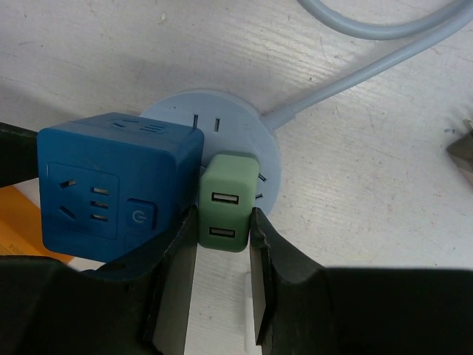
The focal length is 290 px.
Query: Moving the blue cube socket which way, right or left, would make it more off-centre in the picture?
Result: Left
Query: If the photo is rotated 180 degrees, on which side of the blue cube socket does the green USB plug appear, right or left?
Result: Left
